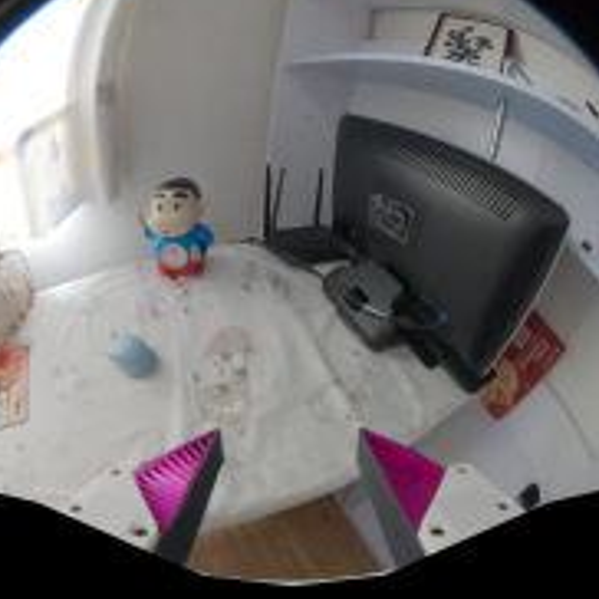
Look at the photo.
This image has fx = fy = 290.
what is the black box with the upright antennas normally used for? providing Wi-Fi internet access
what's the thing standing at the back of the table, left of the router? It's a cartoon boy figurine with black hair and a blue top.
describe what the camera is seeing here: A two-jawed gripper with pink inner pads faces a cloth-covered table by a window, with several household and computer items on it and a shelf above.
Is it the white tablecloth at pixel (x=271, y=419) or the router at pixel (x=307, y=245) that's farther from the camera? router
